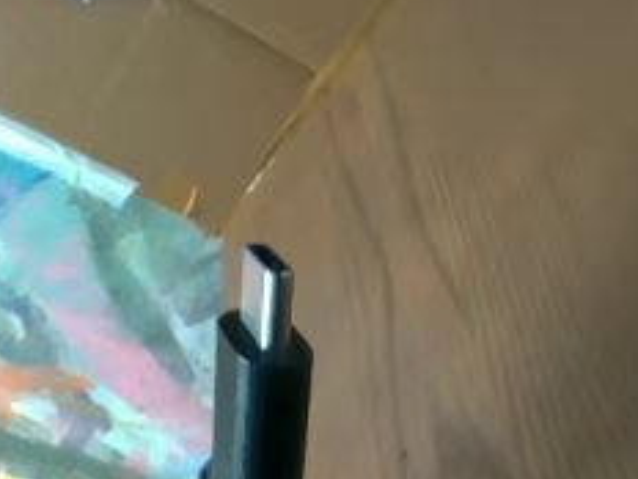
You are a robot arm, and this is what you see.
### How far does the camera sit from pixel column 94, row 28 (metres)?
Pixel column 94, row 28 lies at roughly 0.833 metres from the camera.

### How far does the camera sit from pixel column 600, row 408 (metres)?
Pixel column 600, row 408 lies at roughly 0.387 metres from the camera.

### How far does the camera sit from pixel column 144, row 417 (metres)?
Pixel column 144, row 417 lies at roughly 1.114 metres from the camera.

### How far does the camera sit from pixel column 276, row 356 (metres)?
Pixel column 276, row 356 lies at roughly 0.077 metres from the camera.

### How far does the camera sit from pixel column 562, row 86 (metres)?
Pixel column 562, row 86 lies at roughly 0.527 metres from the camera.

